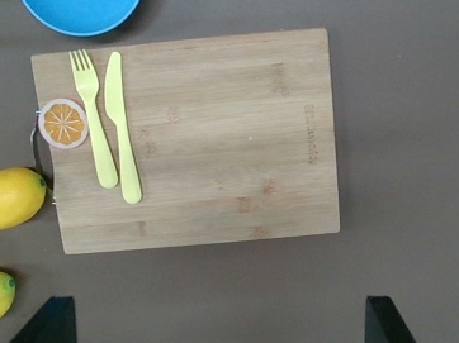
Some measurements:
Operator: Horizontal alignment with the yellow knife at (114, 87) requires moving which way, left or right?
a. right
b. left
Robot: b
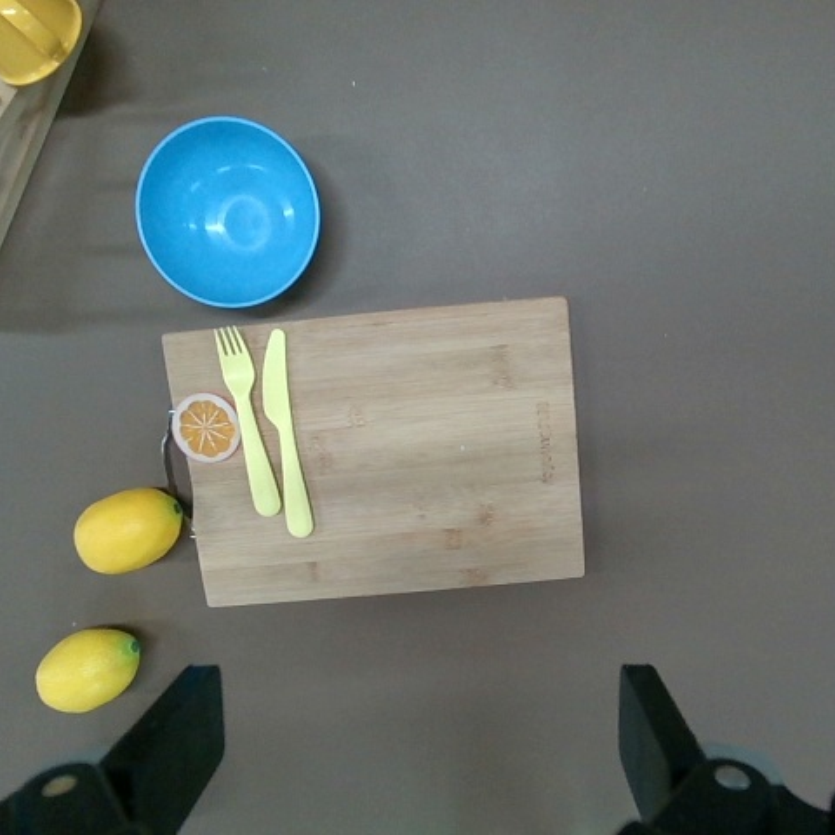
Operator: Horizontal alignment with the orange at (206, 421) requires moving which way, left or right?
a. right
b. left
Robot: b
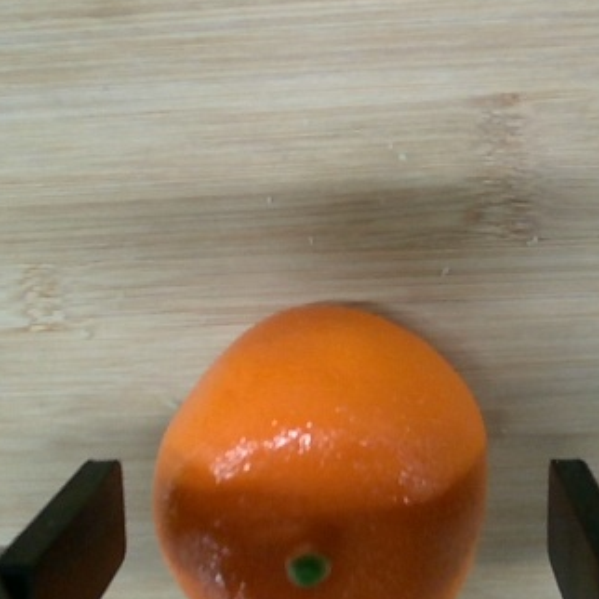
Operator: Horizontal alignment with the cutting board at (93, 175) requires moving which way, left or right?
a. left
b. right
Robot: a
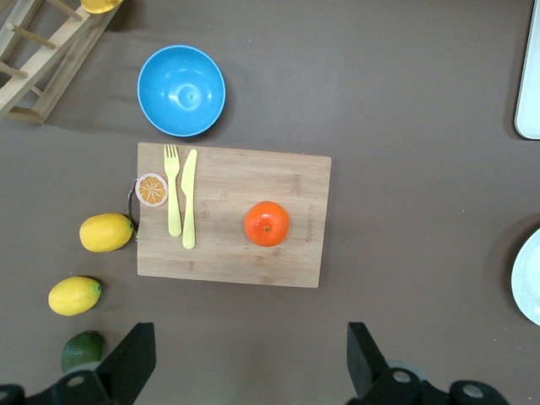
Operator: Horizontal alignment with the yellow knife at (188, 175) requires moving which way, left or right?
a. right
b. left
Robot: b
